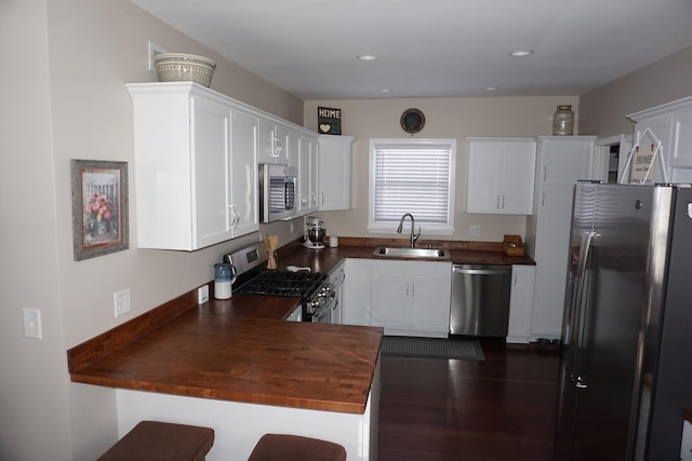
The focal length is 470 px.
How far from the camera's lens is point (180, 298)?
9.07 feet

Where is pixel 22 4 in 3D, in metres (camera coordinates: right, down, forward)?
(-1.21, -0.84, 1.76)

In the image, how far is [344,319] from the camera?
4852 millimetres

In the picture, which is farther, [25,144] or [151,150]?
[151,150]

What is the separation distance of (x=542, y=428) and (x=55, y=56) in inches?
137

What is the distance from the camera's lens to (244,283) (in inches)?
139

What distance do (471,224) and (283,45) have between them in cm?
312

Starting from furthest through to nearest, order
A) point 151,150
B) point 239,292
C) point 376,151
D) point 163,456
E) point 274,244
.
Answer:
point 376,151 → point 274,244 → point 239,292 → point 151,150 → point 163,456

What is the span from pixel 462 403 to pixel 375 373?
1624 mm

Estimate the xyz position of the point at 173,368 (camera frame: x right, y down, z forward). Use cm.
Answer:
(-73, 58, 199)

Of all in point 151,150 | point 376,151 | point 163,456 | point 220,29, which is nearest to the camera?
point 163,456

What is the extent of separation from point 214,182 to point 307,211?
202cm

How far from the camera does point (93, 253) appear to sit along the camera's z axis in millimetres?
2020

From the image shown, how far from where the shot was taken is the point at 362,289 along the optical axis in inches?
195

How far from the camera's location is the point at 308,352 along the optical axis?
2193mm

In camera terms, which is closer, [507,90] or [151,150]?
[151,150]

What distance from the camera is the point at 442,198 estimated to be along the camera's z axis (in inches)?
212

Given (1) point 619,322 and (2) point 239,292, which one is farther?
(2) point 239,292

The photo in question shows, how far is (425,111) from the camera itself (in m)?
5.21

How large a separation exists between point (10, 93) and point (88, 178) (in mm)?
406

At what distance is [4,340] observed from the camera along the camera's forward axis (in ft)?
6.34

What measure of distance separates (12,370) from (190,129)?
4.11 feet

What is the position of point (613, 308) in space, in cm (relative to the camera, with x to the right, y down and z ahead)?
(116, 34, 204)
